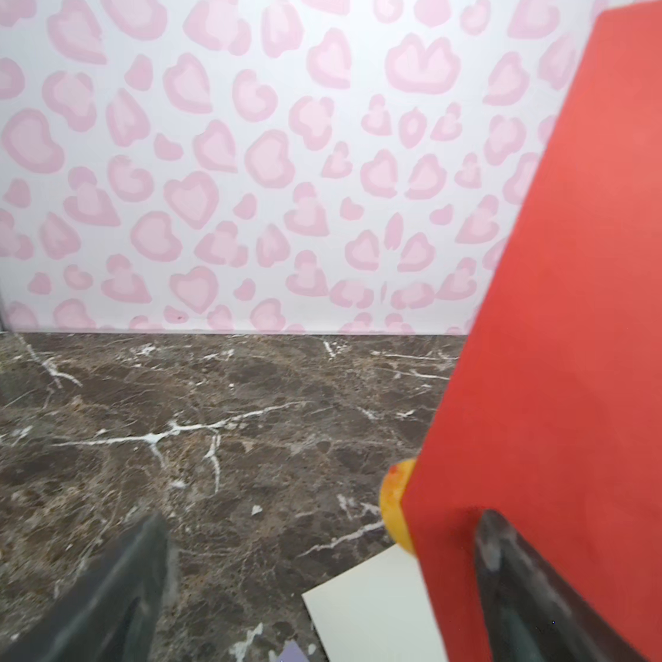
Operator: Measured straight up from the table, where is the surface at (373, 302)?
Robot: approx. 0.034 m
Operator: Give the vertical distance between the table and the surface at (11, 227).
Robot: approx. 0.132 m
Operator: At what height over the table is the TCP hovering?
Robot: approx. 0.256 m
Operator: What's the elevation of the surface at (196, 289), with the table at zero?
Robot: approx. 0.051 m
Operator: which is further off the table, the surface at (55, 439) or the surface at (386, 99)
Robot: the surface at (386, 99)
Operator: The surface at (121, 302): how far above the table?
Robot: approx. 0.028 m
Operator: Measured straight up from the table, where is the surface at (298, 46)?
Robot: approx. 0.361 m
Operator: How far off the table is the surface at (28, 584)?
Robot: approx. 0.000 m
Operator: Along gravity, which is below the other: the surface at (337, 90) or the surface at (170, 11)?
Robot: the surface at (337, 90)
